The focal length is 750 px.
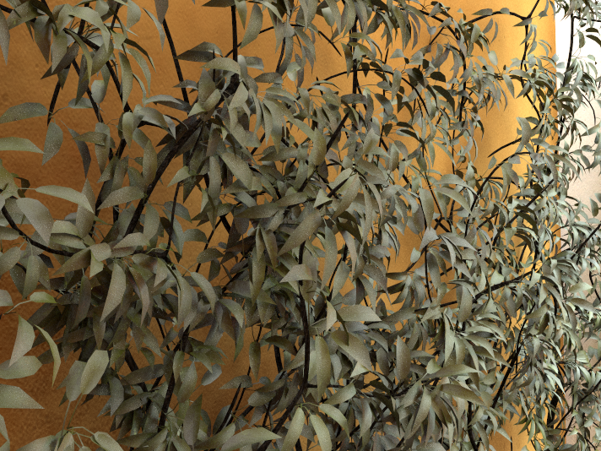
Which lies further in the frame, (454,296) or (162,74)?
(454,296)

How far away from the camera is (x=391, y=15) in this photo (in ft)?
5.07

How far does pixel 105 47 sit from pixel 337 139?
0.50m

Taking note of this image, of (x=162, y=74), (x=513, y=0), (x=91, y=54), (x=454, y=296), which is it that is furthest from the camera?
(x=513, y=0)

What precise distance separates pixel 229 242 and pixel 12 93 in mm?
433

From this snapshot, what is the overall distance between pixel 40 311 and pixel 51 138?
0.83 ft

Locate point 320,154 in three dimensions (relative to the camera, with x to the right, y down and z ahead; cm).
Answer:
(3, -12, 126)

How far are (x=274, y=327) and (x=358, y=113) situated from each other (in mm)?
467

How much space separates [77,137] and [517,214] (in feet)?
3.58

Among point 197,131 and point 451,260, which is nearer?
point 197,131

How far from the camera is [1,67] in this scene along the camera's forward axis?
1.25 m

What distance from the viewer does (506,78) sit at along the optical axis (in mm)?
2060

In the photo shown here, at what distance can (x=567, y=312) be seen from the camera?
168cm

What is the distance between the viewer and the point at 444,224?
226cm

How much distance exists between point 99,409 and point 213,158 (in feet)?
1.72

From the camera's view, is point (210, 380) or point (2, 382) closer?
point (2, 382)

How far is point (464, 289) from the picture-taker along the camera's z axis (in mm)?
1410

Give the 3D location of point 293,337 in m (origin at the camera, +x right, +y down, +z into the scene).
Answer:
(-0.01, 0.20, 1.35)

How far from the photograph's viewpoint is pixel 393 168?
57.2 inches

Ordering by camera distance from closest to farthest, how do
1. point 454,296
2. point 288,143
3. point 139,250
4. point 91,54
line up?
point 139,250 < point 91,54 < point 288,143 < point 454,296

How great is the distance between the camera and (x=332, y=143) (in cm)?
138

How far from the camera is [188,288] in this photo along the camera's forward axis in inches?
43.9

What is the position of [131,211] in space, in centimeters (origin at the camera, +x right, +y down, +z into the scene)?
(-27, -2, 120)
